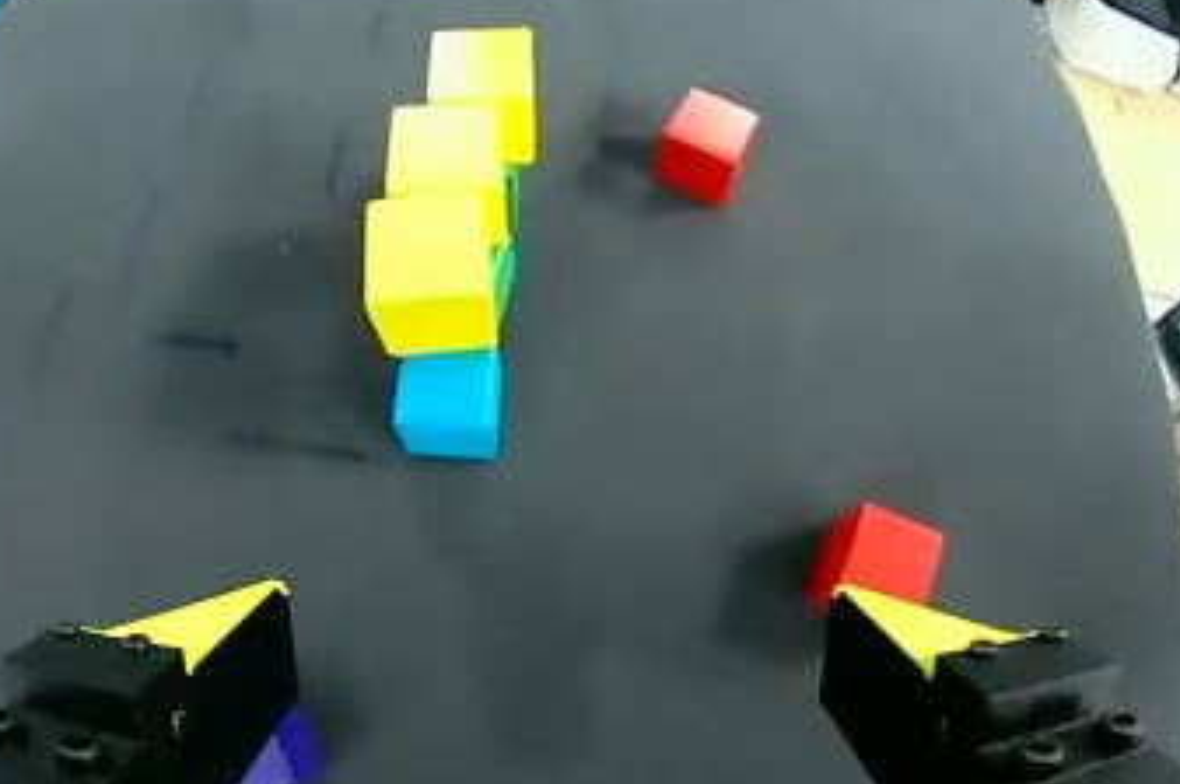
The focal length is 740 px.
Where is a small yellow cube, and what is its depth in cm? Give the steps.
Location: (439, 145)
Edge pixels: (386, 175), (502, 175)
Apparent size = 502 - 386 = 116 px
Actual size: about 3.0 cm
Depth = focal length * actual size / apparent size = 740 * 3.0 / 116 = 19.1 cm
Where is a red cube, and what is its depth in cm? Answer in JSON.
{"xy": [705, 138], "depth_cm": 26.8}
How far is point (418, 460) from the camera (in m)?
0.243
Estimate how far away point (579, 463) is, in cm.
24.4
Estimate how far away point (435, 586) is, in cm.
22.5
